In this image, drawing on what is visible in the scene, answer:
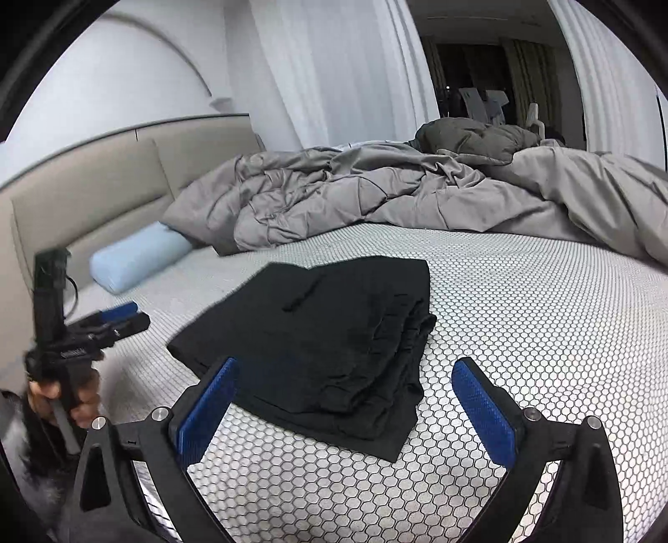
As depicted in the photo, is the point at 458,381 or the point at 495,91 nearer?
the point at 458,381

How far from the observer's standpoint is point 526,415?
6.1cm

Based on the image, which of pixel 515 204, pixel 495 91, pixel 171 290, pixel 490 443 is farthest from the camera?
pixel 495 91

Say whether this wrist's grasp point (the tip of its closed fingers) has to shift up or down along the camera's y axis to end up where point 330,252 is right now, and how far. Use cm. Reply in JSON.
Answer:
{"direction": "up", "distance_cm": 11.5}

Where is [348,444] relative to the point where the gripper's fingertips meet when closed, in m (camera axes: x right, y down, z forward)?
(0.008, 0.104, 0.071)

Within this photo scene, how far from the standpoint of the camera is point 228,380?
0.10m

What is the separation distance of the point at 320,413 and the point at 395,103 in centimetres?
199.0

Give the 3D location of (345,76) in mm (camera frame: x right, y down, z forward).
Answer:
(47, -1655, 1548)

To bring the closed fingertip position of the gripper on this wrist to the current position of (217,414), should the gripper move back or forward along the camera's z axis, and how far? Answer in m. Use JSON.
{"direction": "back", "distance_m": 0.041}

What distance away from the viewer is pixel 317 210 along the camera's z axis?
2.359 ft

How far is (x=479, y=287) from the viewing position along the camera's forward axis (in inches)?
14.14

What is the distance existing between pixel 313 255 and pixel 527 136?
735 millimetres

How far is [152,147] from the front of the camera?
1.09 metres

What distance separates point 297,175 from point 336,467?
92.4cm

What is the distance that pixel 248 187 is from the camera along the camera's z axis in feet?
2.87

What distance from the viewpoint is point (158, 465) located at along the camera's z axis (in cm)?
4.6

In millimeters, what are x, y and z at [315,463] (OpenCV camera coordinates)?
(-21, 161, 196)

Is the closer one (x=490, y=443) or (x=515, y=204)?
(x=490, y=443)

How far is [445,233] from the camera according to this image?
548 millimetres

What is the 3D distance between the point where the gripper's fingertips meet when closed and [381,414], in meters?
0.12

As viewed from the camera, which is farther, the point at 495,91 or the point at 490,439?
the point at 495,91

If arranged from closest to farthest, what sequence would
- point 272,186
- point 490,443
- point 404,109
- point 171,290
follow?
1. point 490,443
2. point 171,290
3. point 272,186
4. point 404,109

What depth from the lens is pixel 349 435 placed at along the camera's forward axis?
0.20 metres

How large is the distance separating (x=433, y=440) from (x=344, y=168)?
2.789 feet

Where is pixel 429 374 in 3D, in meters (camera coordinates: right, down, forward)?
(0.098, 0.094, 0.257)

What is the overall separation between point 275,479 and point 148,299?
2.244ft

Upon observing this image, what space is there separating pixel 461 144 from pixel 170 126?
5.574 feet
